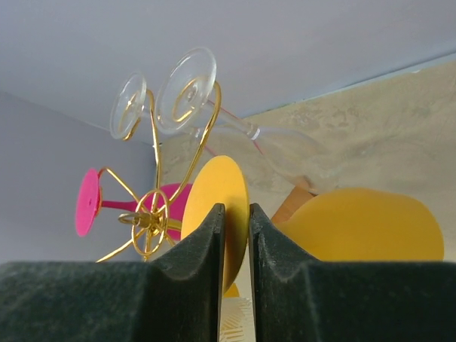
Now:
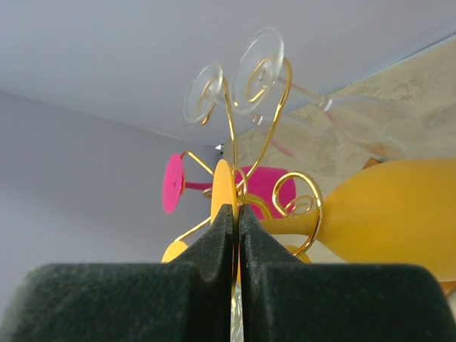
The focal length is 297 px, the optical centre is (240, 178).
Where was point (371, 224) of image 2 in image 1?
hidden
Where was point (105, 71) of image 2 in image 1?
[25, 47]
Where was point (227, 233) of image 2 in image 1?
on the gripper
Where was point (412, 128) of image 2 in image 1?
[346, 155]
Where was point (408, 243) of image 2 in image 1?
hidden
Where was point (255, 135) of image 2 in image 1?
[195, 139]
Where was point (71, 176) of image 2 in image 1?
out of view
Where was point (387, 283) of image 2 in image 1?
on the gripper
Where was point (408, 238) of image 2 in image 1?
hidden
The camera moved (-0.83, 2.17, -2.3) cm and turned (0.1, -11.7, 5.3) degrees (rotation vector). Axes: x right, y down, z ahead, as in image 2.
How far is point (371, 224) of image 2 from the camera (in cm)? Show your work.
In image 1: hidden, so can't triangulate
Depth by eye ≈ 15.6 cm
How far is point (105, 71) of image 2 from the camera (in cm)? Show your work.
In image 1: (25, 47)
Lens distortion: small
Corrected for the turn = (25, 47) rotated by (-0.1, 11.7, -5.3) degrees = (97, 78)
Disparity in x = 97 - 105 = -8 px, too small to triangulate
Depth by eye ≈ 60.6 cm
